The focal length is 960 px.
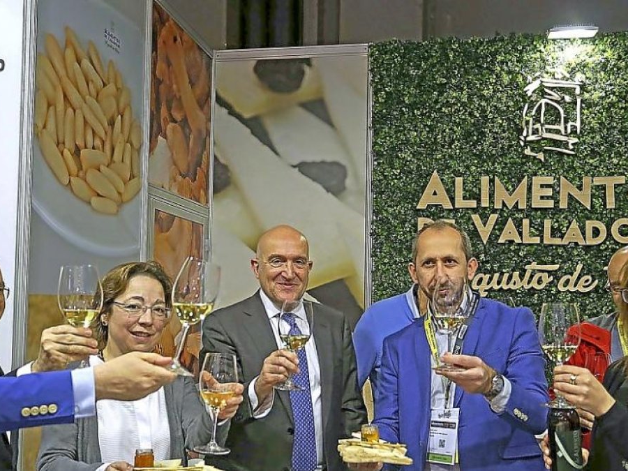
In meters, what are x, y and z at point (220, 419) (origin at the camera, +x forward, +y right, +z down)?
(2.79, -0.27, 0.53)

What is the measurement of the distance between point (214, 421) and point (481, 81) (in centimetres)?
495

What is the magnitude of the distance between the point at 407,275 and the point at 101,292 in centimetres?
480

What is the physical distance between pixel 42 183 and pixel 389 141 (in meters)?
3.24

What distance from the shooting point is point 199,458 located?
285 cm

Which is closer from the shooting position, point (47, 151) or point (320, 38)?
point (47, 151)

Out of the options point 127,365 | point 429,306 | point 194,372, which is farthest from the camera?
point 194,372

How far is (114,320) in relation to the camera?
3096 millimetres

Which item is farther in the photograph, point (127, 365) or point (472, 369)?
point (472, 369)

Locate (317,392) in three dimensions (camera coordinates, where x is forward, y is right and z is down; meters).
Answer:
(3.48, 0.01, 0.57)

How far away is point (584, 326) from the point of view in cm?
427

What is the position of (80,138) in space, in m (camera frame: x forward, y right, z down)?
(4.93, -1.21, -0.50)

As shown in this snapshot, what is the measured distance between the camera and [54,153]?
4658 mm

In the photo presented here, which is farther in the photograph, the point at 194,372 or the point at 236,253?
the point at 236,253

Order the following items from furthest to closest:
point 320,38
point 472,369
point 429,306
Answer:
point 320,38, point 429,306, point 472,369

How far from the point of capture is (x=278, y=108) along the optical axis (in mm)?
7424

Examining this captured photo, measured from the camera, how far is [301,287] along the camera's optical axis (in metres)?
3.67

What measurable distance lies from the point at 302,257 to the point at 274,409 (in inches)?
24.9

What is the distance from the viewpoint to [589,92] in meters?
6.92

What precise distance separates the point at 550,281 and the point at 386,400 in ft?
12.1

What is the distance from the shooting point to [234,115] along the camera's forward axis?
7.48 metres

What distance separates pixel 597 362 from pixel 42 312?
8.65ft

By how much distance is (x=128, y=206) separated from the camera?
18.5 feet
